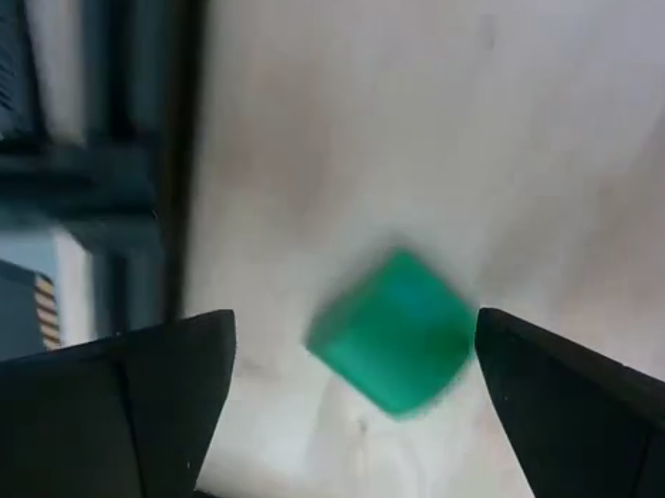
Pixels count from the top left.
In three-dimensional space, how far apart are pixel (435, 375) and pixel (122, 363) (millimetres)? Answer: 77 mm
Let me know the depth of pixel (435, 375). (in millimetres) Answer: 116 mm
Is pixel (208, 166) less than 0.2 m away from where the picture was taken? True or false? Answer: True
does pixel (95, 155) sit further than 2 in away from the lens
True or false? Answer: True
